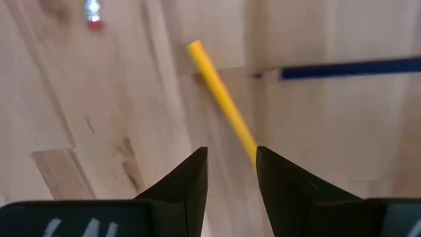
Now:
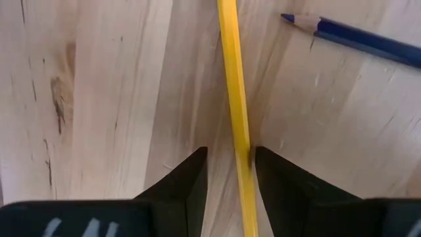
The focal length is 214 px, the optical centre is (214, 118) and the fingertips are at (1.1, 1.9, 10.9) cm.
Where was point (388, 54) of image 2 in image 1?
[342, 75]
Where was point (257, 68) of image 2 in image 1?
[252, 115]
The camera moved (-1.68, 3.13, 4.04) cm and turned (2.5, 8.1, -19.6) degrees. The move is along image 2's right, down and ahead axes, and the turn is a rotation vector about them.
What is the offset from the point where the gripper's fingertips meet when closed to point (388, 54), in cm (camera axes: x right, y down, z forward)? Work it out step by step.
In image 1: (342, 75)
Lens distortion: small
With the camera's turn undone = (342, 75) rotated by (-2.5, -8.1, 19.6) degrees = (309, 124)
Parallax in x = 309 - 388 = -79 px
Pixels from centre = 309 - 214 = 95 px
Depth = (focal length · move right - pixels from centre · move ahead) / parallax = (214 · (-1.68) - 95 · 4.04) / (-79) = (-359.52 - 383.8) / (-79) = -743.32 / (-79) = 9.4 cm
Right of the camera ≈ 7.8 cm
Down from the camera ≈ -2.9 cm
From the fingertips = (right, down, depth) - fingertips = (7.8, -2.9, 9.4) - (1.1, 1.9, 10.9) = (6.7, -4.8, -1.5) cm
Between the fingers? no
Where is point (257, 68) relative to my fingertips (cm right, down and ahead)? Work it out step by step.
In image 1: (252, 115)
Lens distortion: small
With the camera's turn undone = (252, 115) rotated by (-2.5, -8.1, 19.6) degrees = (219, 132)
Parallax in y = 132 - 68 = 64 px
Pixels from centre = 132 - 118 = 14 px
Depth = (focal length · move down - pixels from centre · move ahead) / parallax = (214 · 3.13 - 14 · 4.04) / 64 = (669.82 - 56.56) / 64 = 613.26 / 64 = 9.6 cm
Right of the camera = (x - centre x) · depth / focal length = (257 - 214) · 9.6 / 214 = 1.9 cm
Down from the camera = (y - centre y) · depth / focal length = (68 - 118) · 9.6 / 214 = -2.2 cm
From the fingertips = (right, down, depth) - fingertips = (1.9, -2.2, 9.6) - (1.1, 1.9, 10.9) = (0.8, -4.1, -1.3) cm
Between the fingers? no
